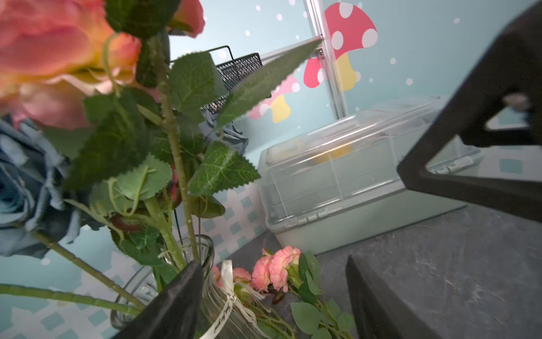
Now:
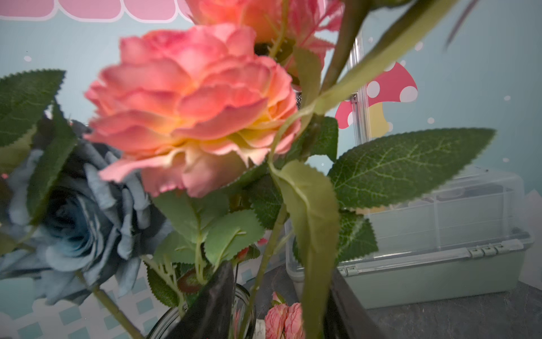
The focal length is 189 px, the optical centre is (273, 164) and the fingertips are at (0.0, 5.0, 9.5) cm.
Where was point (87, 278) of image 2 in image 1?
[26, 227]
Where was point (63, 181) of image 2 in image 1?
out of view
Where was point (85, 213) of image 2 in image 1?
[7, 174]
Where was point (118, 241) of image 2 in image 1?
[50, 196]
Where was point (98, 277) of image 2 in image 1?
[37, 225]
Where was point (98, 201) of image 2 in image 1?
[12, 161]
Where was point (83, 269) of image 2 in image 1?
[20, 219]
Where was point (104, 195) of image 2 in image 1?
[16, 155]
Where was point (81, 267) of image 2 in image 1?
[17, 219]
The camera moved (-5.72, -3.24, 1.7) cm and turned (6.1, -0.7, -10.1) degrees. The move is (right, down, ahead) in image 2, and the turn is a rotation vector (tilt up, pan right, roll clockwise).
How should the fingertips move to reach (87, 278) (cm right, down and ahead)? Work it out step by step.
Match in image 1: (26, 227)
Lens distortion: small
Corrected for the turn = (26, 227) rotated by (-6.1, 0.7, 10.1) degrees = (16, 203)
Parallax in y = 203 - 278 = -75 px
Pixels from centre = 203 - 164 = 39 px
Depth = (focal length · move down - pixels from centre · move ahead) / parallax = (189 · (-3.24) - 39 · 1.7) / (-75) = (-612.36 - 66.3) / (-75) = -678.66 / (-75) = 9.0 cm
Right of the camera ≈ -8.9 cm
Down from the camera ≈ 5.1 cm
Offset = (right, down, depth) - fingertips = (-8.9, 5.1, 9.0) - (0.0, 5.0, 9.5) = (-8.9, 0.1, -0.5) cm
Between the fingers? no
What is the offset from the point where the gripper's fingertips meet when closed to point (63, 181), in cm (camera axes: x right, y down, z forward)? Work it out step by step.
Match in image 1: out of view, so can't triangulate
Estimated depth ≈ 8.9 cm
Right of the camera = (x - centre x) · depth / focal length = (63 - 273) · 8.9 / 189 = -9.9 cm
Down from the camera = (y - centre y) · depth / focal length = (181 - 164) · 8.9 / 189 = 0.8 cm
Offset = (right, down, depth) - fingertips = (-9.9, 0.8, 8.9) - (0.0, 5.0, 9.5) = (-9.9, -4.2, -0.6) cm
Between the fingers? no
